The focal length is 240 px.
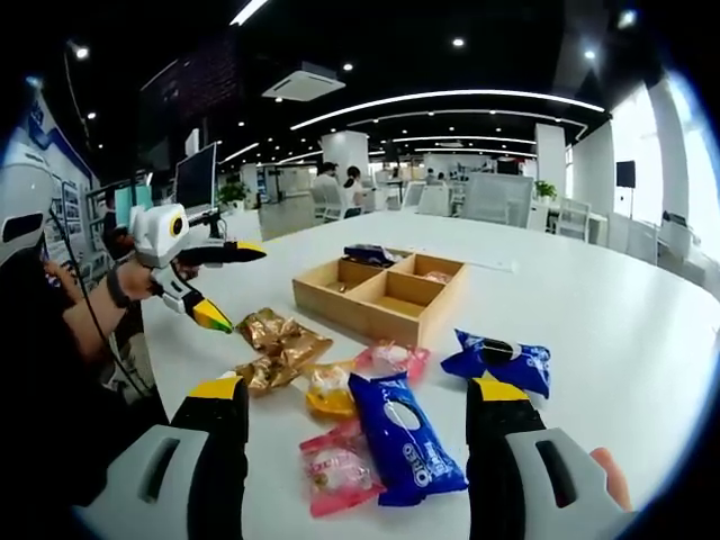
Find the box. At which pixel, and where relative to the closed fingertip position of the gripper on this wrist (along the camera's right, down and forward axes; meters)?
(383, 290), offset (0.027, -0.030, 0.231)

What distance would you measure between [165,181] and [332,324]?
18.124 feet

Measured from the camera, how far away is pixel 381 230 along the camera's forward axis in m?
0.828

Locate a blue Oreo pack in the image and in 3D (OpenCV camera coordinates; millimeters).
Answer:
(405, 434), at (30, 101, 122)

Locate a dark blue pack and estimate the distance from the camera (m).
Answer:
(369,255), 0.384 m

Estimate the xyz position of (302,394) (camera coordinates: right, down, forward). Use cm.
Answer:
(-5.3, 11.4, 20.0)

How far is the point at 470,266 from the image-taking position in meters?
0.474

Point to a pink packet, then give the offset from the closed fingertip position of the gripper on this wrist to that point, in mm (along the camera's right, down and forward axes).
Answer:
(338, 467), offset (-24, 66, -16)

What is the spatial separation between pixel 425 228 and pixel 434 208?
4.084 metres

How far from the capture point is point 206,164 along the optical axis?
65.0 cm

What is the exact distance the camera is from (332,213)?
339.2 cm

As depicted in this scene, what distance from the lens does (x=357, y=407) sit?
0.163 metres

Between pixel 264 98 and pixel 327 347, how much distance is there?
14.797ft

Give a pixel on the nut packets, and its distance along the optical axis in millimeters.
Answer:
[276,332], 277 millimeters

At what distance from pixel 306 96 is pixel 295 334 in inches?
156.24

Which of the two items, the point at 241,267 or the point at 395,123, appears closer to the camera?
the point at 241,267

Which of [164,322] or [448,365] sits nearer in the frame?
[448,365]

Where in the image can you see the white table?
(608, 304)

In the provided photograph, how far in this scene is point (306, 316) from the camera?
1.081 ft

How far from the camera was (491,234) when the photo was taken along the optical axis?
735 mm

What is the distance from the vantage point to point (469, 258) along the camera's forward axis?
1.696ft

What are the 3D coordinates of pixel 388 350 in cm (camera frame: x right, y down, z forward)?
(3.1, 7.6, 22.7)

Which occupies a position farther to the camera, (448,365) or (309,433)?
(448,365)
